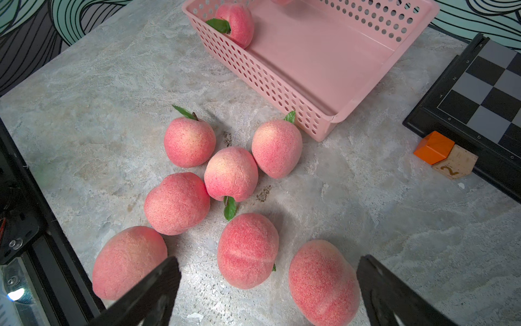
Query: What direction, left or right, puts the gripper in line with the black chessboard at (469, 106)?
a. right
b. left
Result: a. right
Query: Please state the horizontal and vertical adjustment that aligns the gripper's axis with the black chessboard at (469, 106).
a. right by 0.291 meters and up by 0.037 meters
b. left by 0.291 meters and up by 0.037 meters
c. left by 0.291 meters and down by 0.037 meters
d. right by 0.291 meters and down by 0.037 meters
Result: a. right by 0.291 meters and up by 0.037 meters
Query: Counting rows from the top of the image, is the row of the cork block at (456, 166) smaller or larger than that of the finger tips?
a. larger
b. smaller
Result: b. smaller
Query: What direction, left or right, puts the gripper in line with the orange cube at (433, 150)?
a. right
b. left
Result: a. right
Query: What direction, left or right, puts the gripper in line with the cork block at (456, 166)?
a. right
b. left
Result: a. right
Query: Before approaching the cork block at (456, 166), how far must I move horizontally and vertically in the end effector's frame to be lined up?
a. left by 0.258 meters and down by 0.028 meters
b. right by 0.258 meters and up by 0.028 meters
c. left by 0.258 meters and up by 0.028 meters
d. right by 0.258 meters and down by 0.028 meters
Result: d. right by 0.258 meters and down by 0.028 meters
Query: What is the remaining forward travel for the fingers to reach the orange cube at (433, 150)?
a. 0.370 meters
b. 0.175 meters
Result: b. 0.175 meters
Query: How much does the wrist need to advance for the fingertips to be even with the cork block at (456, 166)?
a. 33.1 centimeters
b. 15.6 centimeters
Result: b. 15.6 centimeters
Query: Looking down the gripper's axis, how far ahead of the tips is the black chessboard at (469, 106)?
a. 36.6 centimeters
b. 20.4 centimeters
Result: b. 20.4 centimeters
